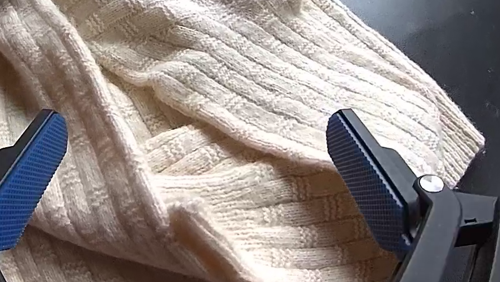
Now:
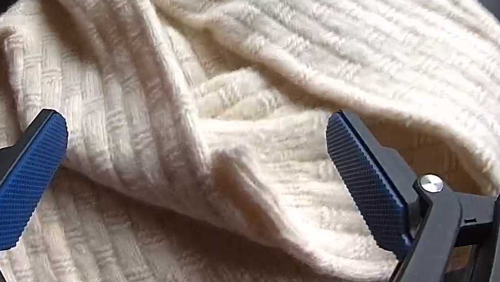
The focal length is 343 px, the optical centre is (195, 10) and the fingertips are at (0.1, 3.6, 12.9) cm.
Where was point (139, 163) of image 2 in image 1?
[97, 218]
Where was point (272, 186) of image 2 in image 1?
[225, 234]
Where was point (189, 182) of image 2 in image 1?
[149, 236]
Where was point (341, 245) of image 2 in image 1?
[293, 280]
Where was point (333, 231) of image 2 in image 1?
[284, 268]
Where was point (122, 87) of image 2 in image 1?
[72, 145]
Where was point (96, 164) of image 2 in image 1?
[53, 220]
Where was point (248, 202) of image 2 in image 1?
[207, 249]
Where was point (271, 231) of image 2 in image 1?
[229, 273]
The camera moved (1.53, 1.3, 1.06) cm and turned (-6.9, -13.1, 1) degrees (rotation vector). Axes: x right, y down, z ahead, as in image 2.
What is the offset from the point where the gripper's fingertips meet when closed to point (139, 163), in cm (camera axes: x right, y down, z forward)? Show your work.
Match in image 1: (97, 218)
Lens distortion: too large to triangulate
Depth ≈ 15.7 cm
Right of the camera ≈ -2.8 cm
Down from the camera ≈ 7.6 cm
Offset = (right, down, depth) - fingertips = (-2.8, 7.6, 15.7) - (0.1, 3.6, 12.9) = (-2.9, 4.0, 2.8) cm
Would the fingertips close on that exact spot? no
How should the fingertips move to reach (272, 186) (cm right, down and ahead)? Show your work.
Match in image 1: (225, 234)
Lens distortion: too large to triangulate
Depth ≈ 12.7 cm
Right of the camera ≈ 3.2 cm
Down from the camera ≈ 7.4 cm
Offset = (right, down, depth) - fingertips = (3.2, 7.4, 12.7) - (0.1, 3.6, 12.9) = (3.1, 3.8, -0.2) cm
Would the fingertips close on that exact spot? no
